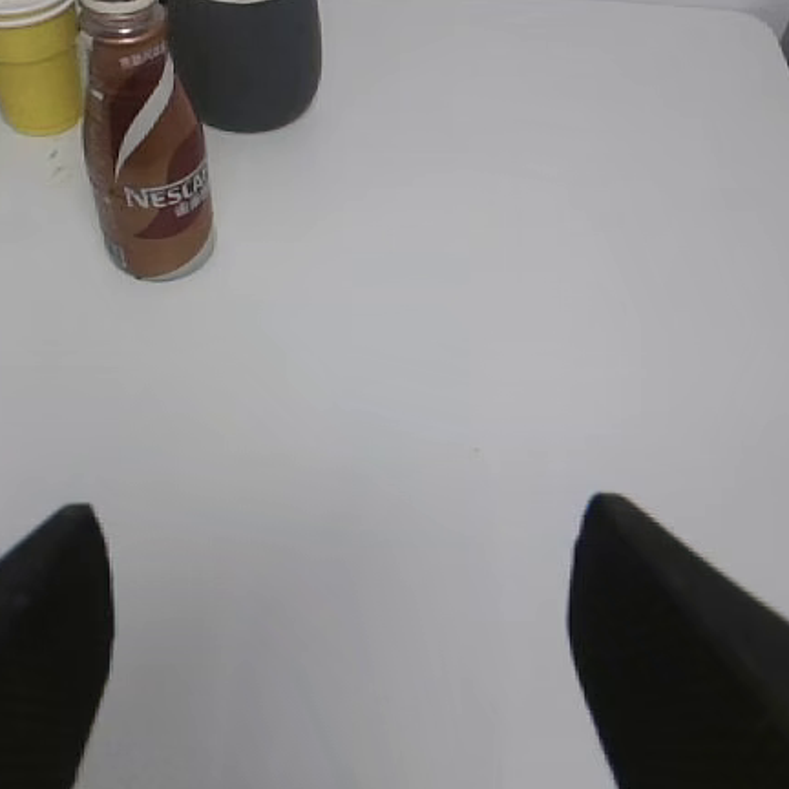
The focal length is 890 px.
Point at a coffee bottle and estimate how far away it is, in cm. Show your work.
Position in the image: (147, 150)
Opposite edges: (83, 134), (197, 120)
Size in pixels = sqrt((197 - 83)**2 + (134 - 120)**2) = 115 px
True size ~ 5.0 cm
Distance = focal length * true size / size in pixels = 890 * 5.0 / 115 = 38.7 cm
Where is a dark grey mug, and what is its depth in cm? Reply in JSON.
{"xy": [243, 42], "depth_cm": 47.6}
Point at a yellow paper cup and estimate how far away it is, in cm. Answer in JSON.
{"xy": [26, 53], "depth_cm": 47.0}
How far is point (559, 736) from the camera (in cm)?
33.3
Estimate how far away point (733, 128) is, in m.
0.546
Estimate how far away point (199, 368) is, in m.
0.424
